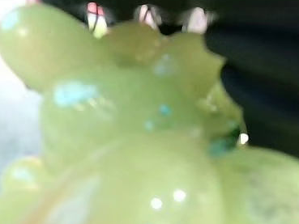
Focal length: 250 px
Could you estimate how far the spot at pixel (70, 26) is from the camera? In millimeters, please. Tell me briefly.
Roughly 85 millimetres.

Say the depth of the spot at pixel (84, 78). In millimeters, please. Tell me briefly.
76 millimetres.

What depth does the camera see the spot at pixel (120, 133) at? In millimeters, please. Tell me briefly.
Somewhere near 69 millimetres.

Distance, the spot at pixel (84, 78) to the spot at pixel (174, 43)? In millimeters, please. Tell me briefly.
Approximately 35 millimetres.

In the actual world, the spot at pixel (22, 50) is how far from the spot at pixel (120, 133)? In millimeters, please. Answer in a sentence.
The distance is about 40 millimetres.

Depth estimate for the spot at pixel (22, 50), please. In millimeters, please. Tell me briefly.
79 millimetres from the camera.

